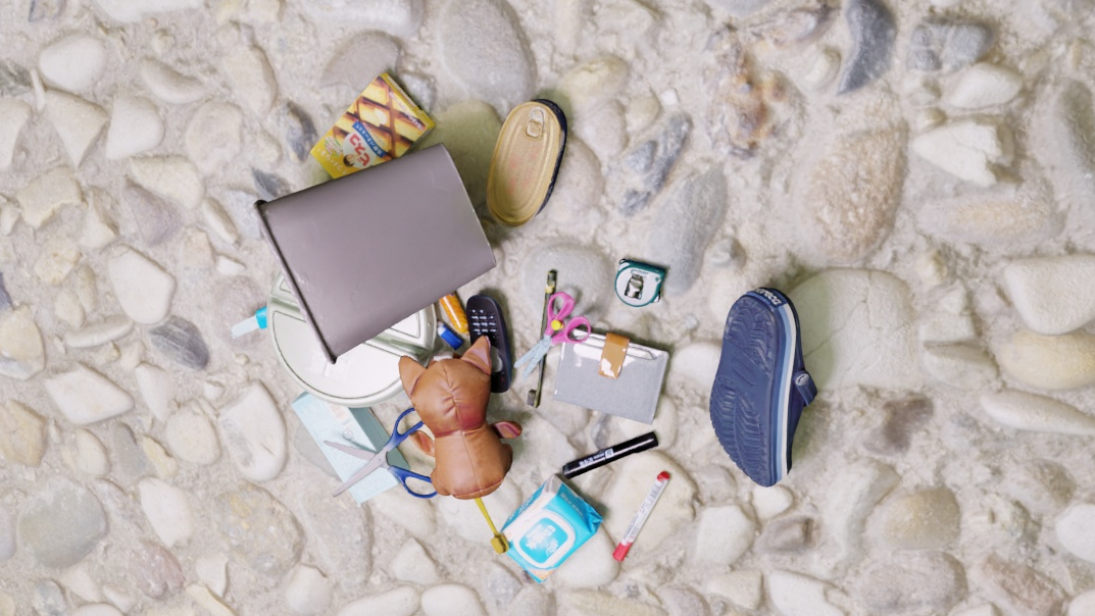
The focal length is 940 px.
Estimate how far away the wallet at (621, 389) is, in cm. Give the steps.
Edge pixels: (558, 359), (662, 386)
Real size across the view ≈ 13.2 cm
Size in pixels = √((662 - 558)² + (386 - 359)²) = 107 px
Depth = focal length · real size / size in pixels = 940 · 13.2 / 107 = 116.0 cm
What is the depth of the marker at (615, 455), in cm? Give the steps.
Edge pixels: (561, 473), (658, 437)
Real size across the view ≈ 13.2 cm
Size in pixels = √((658 - 561)² + (473 - 437)²) = 103 px
Depth = focal length · real size / size in pixels = 940 · 13.2 / 103 = 120.5 cm
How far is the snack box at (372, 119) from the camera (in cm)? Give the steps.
Edge pixels: (328, 174), (410, 97)
Real size across the view ≈ 13.8 cm
Size in pixels = √((410 - 328)² + (174 - 97)²) = 112 px
Depth = focal length · real size / size in pixels = 940 · 13.8 / 112 = 115.8 cm
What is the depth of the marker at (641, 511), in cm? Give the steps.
Edge pixels: (667, 471), (616, 560)
Real size across the view ≈ 13.3 cm
Size in pixels = √((667 - 616)² + (560 - 471)²) = 103 px
Depth = focal length · real size / size in pixels = 940 · 13.3 / 103 = 121.4 cm
